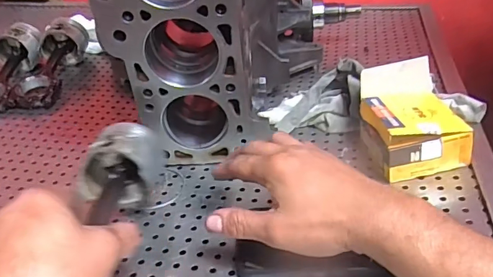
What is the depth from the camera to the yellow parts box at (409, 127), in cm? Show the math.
Opposite edges: (402, 60), (427, 176)
Actual size across the line of sight ~ 12.6 cm
Size in pixels = sqrt((427 - 402)**2 + (176 - 60)**2) = 119 px
Focal length ~ 440 px
Depth = focal length * actual size / size in pixels = 440 * 12.6 / 119 = 46.6 cm
